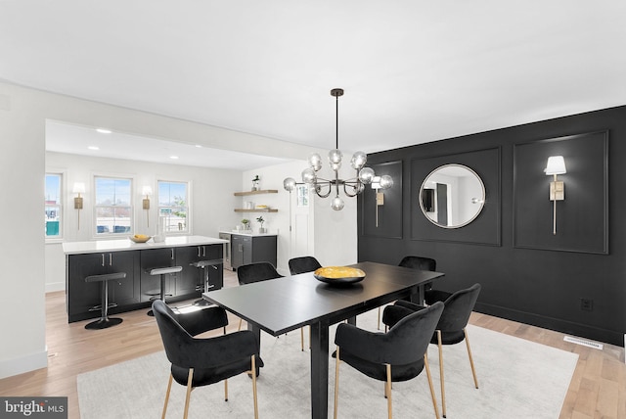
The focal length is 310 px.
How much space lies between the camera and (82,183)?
5594 mm

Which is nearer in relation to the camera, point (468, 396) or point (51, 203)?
point (468, 396)

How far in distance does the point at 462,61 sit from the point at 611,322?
124 inches

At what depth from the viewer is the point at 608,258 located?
10.4 ft

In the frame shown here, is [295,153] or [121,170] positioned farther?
[121,170]

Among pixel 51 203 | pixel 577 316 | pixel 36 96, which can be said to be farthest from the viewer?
pixel 51 203

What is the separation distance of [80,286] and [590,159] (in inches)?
238

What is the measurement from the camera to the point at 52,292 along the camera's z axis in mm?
5203

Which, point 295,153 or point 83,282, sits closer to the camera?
point 83,282

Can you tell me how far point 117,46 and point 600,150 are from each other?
4454 millimetres

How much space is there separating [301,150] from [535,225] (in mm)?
3297

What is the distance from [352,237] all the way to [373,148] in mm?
1671

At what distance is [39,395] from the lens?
7.51 feet

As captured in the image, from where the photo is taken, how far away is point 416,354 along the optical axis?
176cm

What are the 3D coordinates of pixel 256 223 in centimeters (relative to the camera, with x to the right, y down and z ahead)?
(-134, 34, 730)

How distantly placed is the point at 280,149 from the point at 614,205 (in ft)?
13.0

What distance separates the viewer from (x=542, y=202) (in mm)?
3562

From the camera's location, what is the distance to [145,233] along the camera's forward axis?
6.45 meters

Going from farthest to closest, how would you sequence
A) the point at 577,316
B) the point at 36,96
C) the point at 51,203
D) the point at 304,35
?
the point at 51,203, the point at 577,316, the point at 36,96, the point at 304,35

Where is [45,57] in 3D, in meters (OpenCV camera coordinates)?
(-1.88, -1.07, 2.15)

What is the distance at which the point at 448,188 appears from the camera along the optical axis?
14.6 feet

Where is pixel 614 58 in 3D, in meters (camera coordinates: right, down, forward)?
(2.10, -1.05, 2.13)

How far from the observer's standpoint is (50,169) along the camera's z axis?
5355 millimetres
